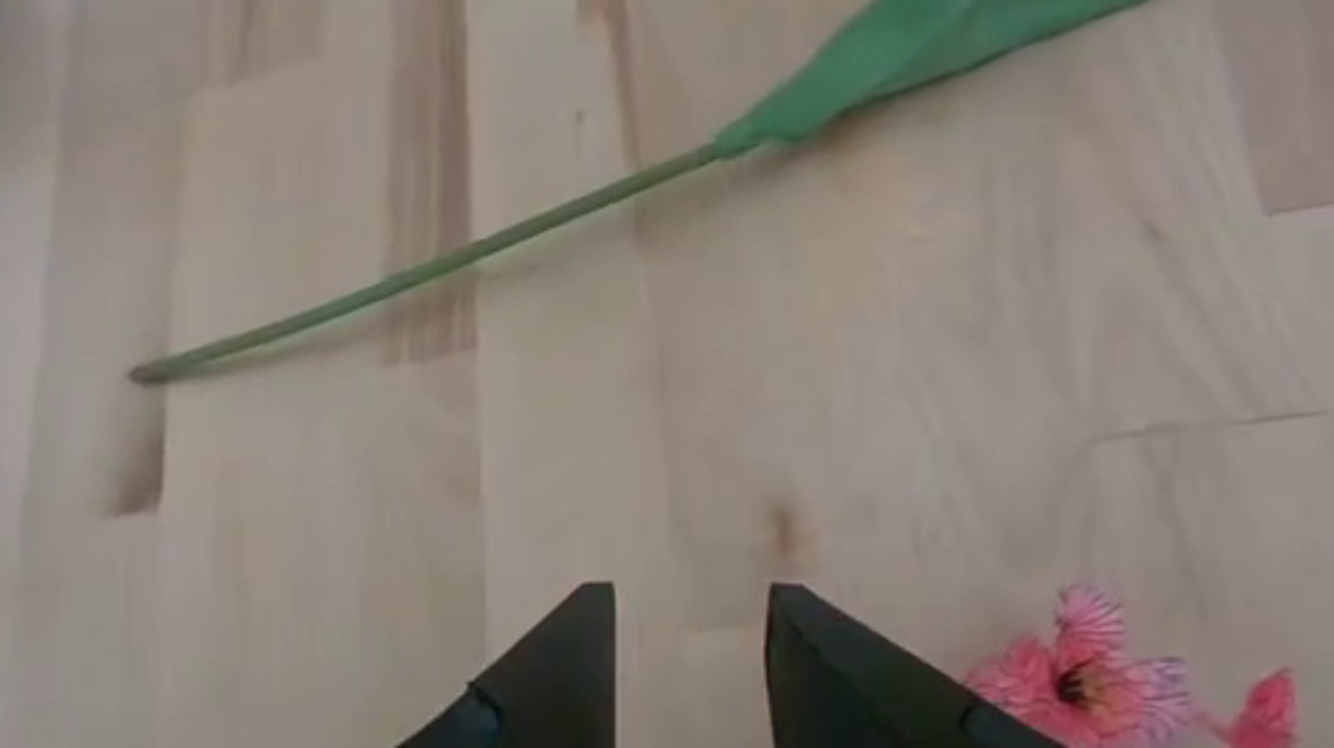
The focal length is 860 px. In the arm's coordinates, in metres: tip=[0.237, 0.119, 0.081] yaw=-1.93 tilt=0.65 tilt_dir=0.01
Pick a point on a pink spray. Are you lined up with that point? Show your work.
Pink spray: pixel (1093, 688)
Spot straight below the gripper: (771, 641)
Error right in the image ≈ 0.058 m
Error up in the image ≈ -0.009 m
Image right, in the arm's axes = (cos(yaw), sin(yaw)) = (cos(-1.93), sin(-1.93)) = (-0.352, -0.936)
Image up, in the arm's axes = (-sin(yaw), cos(yaw)) = (0.936, -0.352)
Move = error right * image right + error up * image up = 0.058 * (-0.352, -0.936) + (-0.009) * (0.936, -0.352) = (-0.029, -0.051) m
Target = tip + move = (0.237, 0.119) + (-0.029, -0.051) = (0.208, 0.068) m
Distance to move = sqrt((-0.029)^2 + (-0.051)^2) = 0.059 m
Lined up (within 0.02 m)? 0.059 >= 0.02, so no
